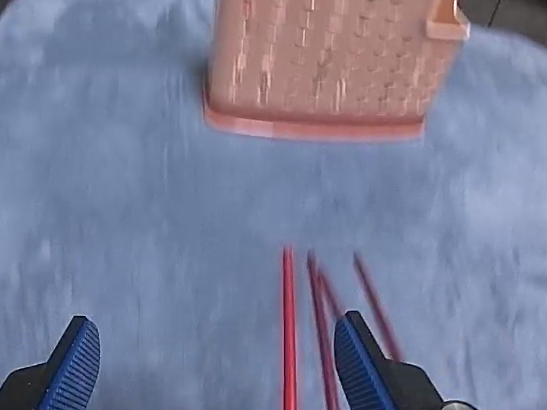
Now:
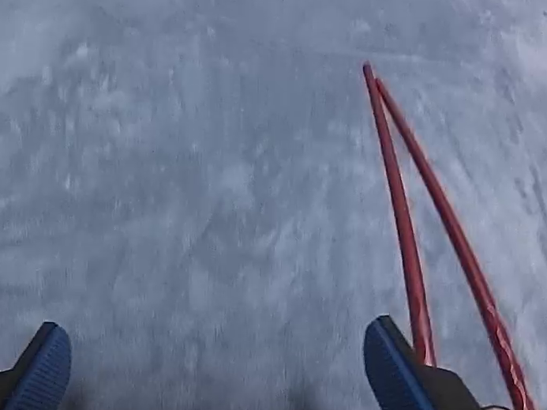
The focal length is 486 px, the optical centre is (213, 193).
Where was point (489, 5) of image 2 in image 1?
[441, 147]
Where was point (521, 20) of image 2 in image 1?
[472, 160]
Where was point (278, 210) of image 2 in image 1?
out of view
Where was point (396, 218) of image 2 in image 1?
out of view
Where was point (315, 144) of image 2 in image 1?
[259, 349]
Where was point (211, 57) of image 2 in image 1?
[165, 257]
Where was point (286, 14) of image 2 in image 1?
[236, 197]
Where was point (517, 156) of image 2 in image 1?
[451, 331]
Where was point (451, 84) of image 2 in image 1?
[394, 261]
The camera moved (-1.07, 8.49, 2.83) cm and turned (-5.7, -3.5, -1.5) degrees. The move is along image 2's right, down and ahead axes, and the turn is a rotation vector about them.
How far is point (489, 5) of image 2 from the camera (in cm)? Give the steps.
Same point in image 1: (441, 147)
Lens distortion: too large to triangulate
Estimated depth ~ 32.8 cm
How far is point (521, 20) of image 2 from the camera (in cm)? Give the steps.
Same point in image 1: (472, 160)
Lens distortion: too large to triangulate
Estimated depth ~ 32.3 cm
